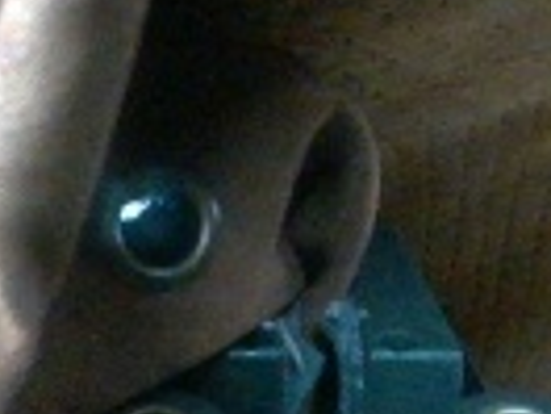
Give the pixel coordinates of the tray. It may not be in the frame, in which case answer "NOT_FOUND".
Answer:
NOT_FOUND
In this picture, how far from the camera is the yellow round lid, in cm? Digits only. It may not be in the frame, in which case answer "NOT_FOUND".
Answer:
NOT_FOUND
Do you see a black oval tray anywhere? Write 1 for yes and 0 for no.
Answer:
0
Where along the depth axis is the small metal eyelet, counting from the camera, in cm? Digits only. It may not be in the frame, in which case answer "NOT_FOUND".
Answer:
7.7
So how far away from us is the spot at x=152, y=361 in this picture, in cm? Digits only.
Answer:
7.6
